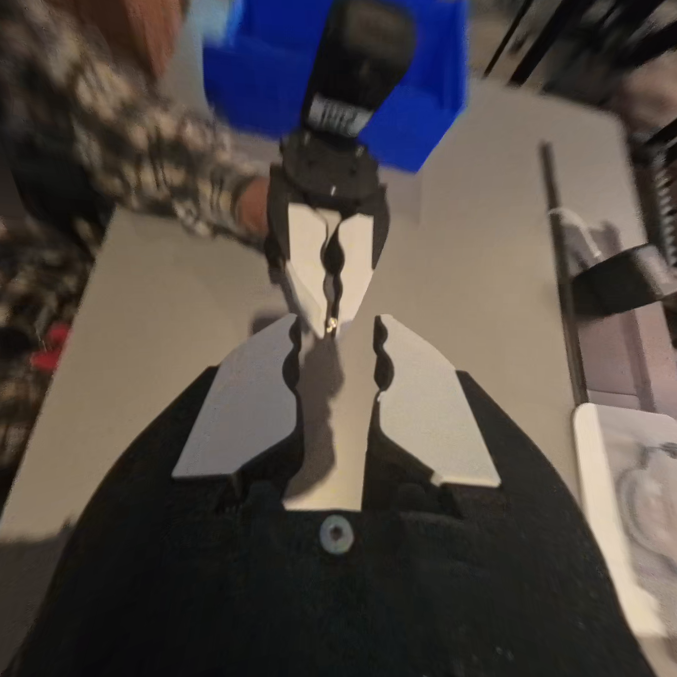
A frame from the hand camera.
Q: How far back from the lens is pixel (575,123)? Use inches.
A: 19.9 inches
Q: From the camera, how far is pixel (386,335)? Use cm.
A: 11.1 centimeters
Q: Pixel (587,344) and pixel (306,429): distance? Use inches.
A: 15.5 inches
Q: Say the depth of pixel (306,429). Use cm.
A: 29.7 centimeters
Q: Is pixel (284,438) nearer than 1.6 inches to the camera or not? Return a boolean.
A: false
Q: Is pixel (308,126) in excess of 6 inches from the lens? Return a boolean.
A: true
